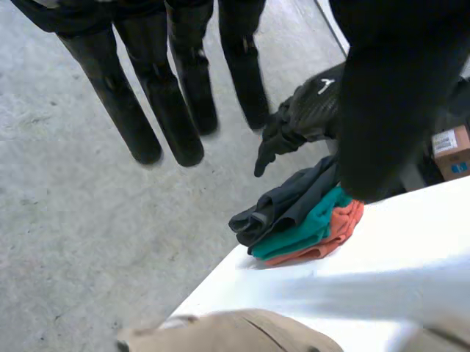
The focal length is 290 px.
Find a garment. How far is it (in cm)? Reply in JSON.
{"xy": [281, 209], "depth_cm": 52.8}
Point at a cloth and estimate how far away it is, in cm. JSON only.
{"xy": [345, 218], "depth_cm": 55.2}
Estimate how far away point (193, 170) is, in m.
0.92
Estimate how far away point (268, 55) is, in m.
1.46
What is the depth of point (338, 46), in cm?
220.3
